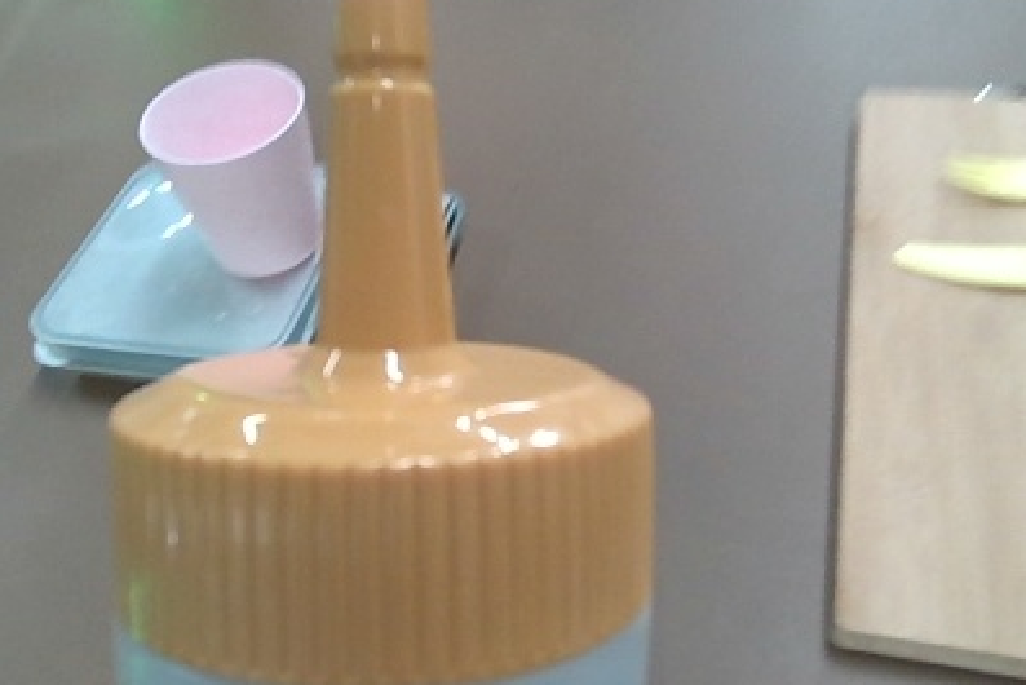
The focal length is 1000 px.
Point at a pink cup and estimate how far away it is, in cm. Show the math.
Position in the image: (226, 133)
Opposite edges: (215, 66), (245, 276)
Apparent size = sqrt((245 - 215)^2 + (276 - 66)^2) = 212 px
Real size: about 10.2 cm
Distance = focal length * real size / apparent size = 1000 * 10.2 / 212 = 48.1 cm
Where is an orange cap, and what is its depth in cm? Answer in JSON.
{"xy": [381, 507], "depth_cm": 7.3}
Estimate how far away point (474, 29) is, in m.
0.699
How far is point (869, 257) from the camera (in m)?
0.481
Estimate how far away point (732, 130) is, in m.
0.586
